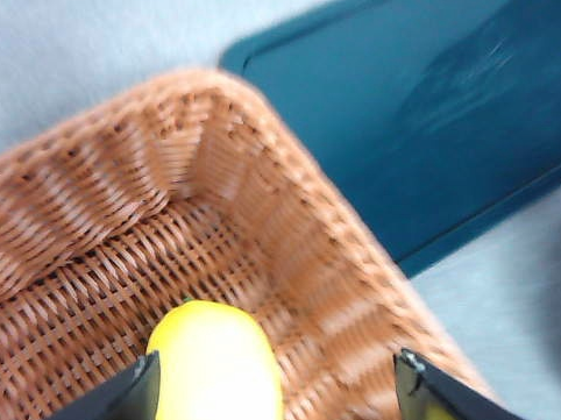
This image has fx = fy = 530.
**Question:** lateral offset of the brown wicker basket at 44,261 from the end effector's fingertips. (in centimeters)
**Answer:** left: 11.2 cm

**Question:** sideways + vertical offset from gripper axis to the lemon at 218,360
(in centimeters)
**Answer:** left: 2.4 cm; down: 3.7 cm

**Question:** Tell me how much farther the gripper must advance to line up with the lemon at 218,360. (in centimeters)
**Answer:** 6.5 cm

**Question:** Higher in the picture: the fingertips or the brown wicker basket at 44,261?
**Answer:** the brown wicker basket at 44,261

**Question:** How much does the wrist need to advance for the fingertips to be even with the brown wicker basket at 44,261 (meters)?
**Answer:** 0.122 m

